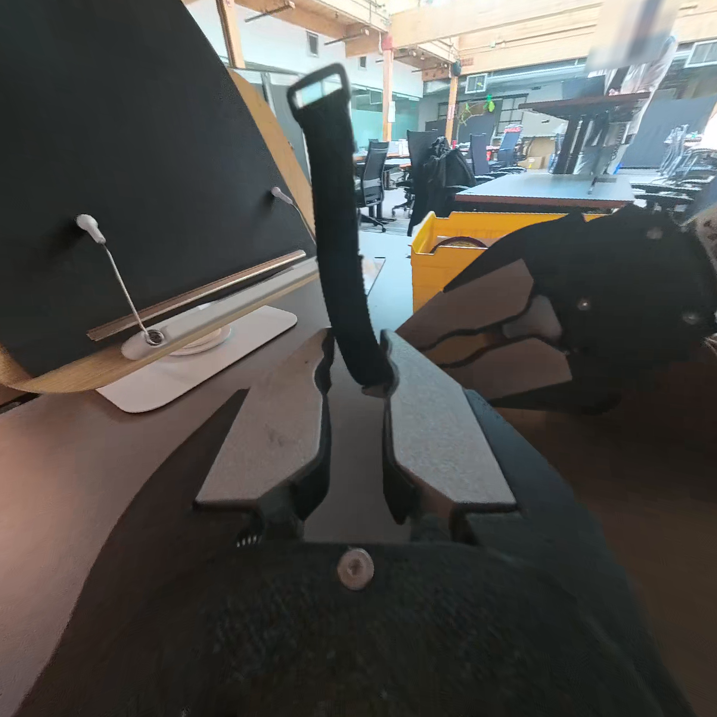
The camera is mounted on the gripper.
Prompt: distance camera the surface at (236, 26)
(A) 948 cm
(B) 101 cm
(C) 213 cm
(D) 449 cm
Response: (D) 449 cm

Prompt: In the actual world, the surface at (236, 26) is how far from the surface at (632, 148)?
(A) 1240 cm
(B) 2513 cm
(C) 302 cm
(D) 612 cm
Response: (D) 612 cm

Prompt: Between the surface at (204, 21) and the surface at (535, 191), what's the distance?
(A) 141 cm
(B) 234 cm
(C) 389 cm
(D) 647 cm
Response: (D) 647 cm

